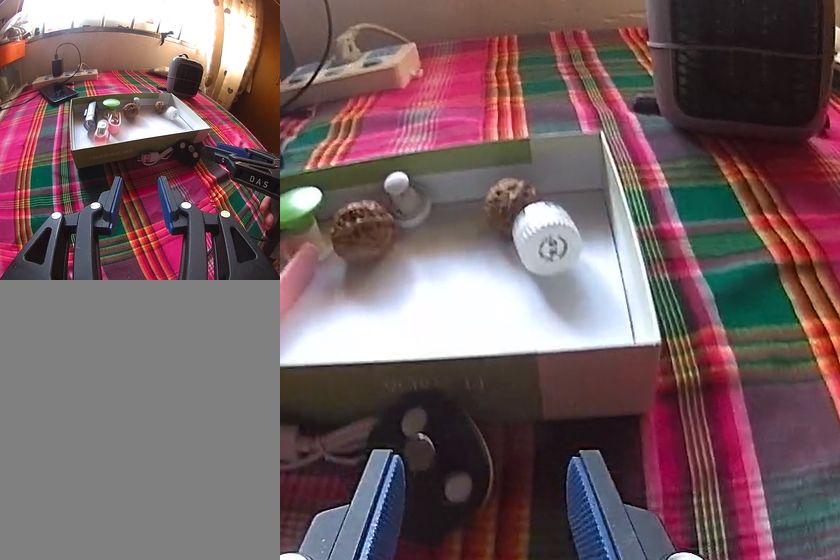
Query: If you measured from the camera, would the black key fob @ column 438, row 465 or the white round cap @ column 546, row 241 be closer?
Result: the black key fob
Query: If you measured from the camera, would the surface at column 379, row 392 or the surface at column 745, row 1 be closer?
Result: the surface at column 379, row 392
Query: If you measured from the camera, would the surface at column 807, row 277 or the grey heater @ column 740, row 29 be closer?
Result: the surface at column 807, row 277
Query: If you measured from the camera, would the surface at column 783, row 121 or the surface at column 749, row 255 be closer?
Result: the surface at column 749, row 255
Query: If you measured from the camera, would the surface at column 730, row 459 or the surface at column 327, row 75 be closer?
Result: the surface at column 730, row 459
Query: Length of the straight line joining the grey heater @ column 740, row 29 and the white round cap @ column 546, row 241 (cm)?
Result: about 18.6 centimeters
